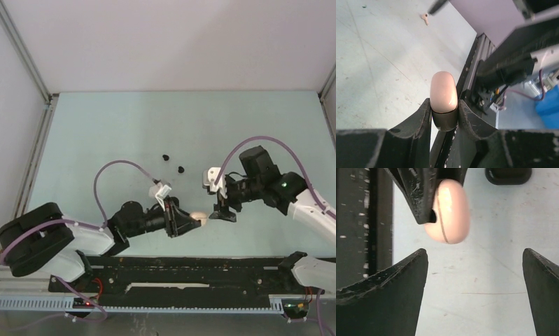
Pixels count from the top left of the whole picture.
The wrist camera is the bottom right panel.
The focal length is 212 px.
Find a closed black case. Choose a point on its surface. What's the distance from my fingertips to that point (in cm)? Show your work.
Where the fingertips would meet: pixel (474, 253), depth ≈ 14.9 cm
Closed black case: pixel (508, 170), depth ≈ 28.9 cm
Ahead = object depth - fingertip depth = 28.9 - 14.9 = 14.0 cm
Right of the fingertips ≈ 4.6 cm
Down from the fingertips ≈ -9.6 cm
Distance = √(ahead² + right² + down²) = √(14.0² + 4.6² + (-9.6)²) = 17.6 cm
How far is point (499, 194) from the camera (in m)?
0.31
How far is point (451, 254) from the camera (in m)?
0.30
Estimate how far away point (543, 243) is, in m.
0.31
